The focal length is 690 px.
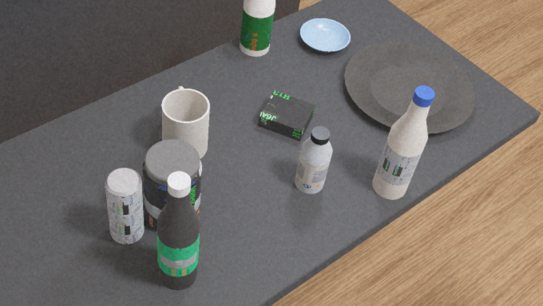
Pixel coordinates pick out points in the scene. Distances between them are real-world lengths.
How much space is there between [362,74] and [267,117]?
0.250 m

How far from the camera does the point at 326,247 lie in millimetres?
1128

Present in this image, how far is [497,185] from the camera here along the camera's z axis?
98.76 inches

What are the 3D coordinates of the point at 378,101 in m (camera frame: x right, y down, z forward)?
(0.209, -0.101, 1.355)

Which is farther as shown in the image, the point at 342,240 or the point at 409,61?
the point at 409,61

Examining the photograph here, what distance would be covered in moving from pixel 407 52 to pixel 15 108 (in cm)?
82.8

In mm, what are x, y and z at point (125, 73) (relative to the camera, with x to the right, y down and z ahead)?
(-337, -183, 1589)

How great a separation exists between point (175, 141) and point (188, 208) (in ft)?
0.531

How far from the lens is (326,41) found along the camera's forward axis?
57.32 inches

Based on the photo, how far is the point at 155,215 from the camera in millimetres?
1077

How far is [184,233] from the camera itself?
0.941 metres

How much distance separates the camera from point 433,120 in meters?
1.331

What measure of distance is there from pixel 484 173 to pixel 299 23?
1.314m

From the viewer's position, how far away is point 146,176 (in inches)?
40.50

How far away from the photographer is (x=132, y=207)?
1016 mm

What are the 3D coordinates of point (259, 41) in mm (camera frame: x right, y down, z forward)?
(-23, -223, 1377)

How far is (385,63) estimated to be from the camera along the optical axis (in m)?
1.426

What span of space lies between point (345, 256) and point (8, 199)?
1.331 meters

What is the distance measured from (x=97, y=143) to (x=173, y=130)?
0.529ft
